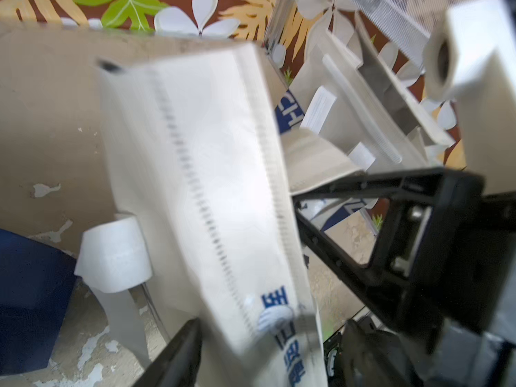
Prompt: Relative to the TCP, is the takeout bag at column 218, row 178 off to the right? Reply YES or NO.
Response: NO

